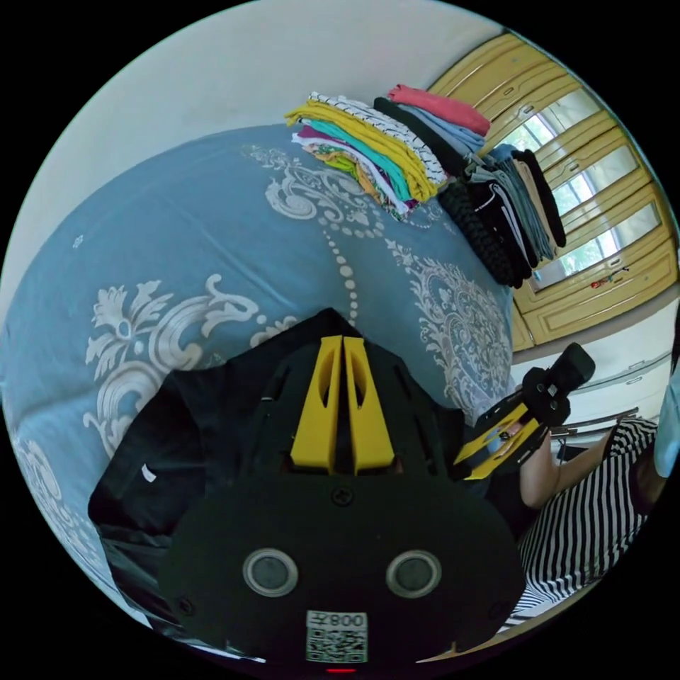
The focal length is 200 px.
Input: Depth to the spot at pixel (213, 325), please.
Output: About 20.7 cm
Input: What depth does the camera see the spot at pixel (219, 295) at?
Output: About 21.6 cm
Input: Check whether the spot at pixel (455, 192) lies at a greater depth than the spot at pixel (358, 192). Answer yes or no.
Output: Yes
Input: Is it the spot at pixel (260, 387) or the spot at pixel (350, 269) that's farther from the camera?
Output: The spot at pixel (350, 269)
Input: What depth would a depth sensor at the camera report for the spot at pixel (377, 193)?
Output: About 38.7 cm
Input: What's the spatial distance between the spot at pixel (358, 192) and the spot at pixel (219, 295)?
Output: About 40.3 cm
